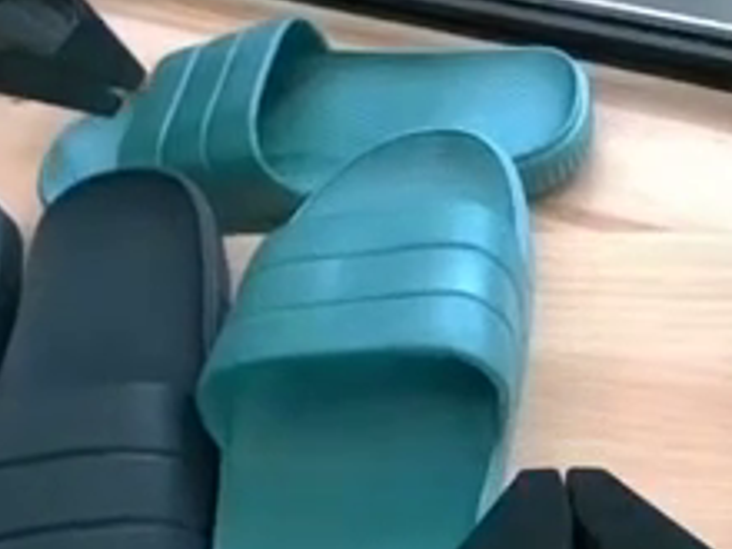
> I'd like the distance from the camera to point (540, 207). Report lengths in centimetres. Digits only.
49
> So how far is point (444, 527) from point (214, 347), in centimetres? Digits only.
11
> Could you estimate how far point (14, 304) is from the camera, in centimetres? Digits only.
44
